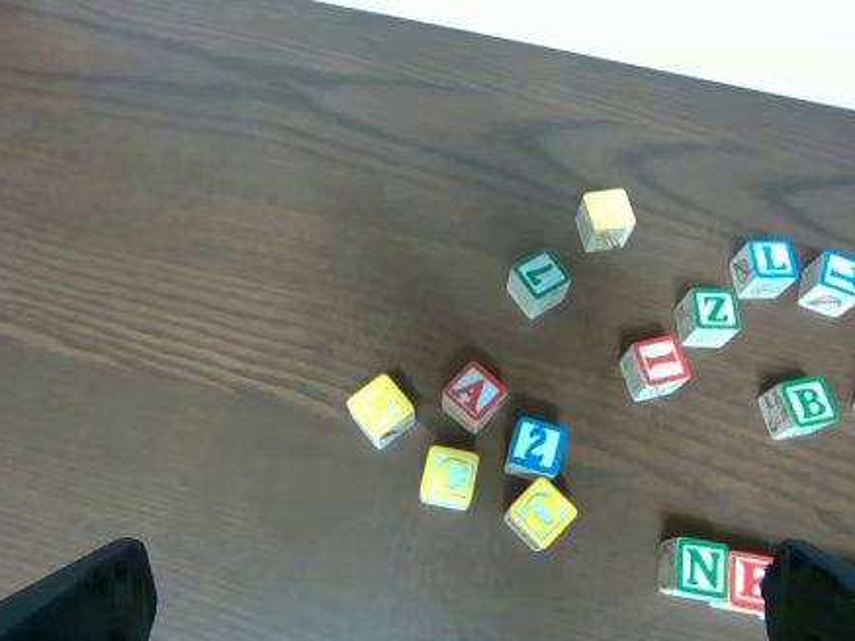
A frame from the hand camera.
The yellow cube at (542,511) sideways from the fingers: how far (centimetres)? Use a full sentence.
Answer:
The horizontal offset in the image from the tool tip to the yellow cube at (542,511) is 5.1 centimetres to the right.
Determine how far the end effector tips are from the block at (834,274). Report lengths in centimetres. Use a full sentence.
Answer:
The distance from the fingertips to the block at (834,274) is 43.0 centimetres.
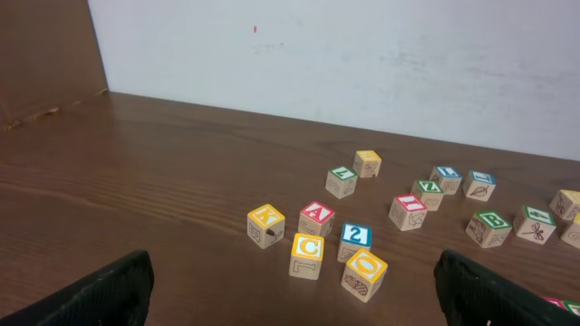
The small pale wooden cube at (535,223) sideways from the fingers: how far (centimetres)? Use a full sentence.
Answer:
The horizontal offset in the image from the tool tip to the small pale wooden cube at (535,223) is 29.1 centimetres to the right.
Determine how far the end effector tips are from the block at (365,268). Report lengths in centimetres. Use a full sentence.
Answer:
The distance from the fingertips to the block at (365,268) is 19.5 centimetres.
